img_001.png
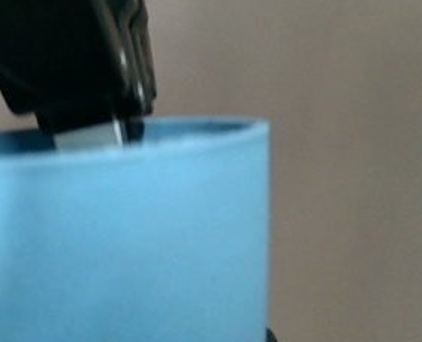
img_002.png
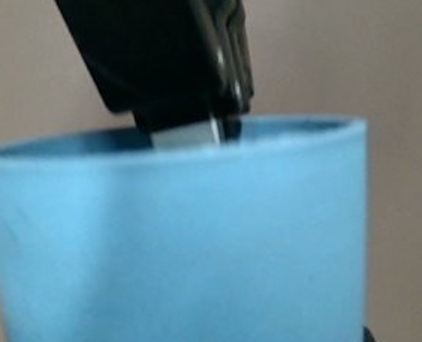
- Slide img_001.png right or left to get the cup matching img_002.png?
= right
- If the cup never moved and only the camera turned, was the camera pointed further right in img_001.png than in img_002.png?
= yes
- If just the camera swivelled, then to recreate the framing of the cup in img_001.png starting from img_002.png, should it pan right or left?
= right
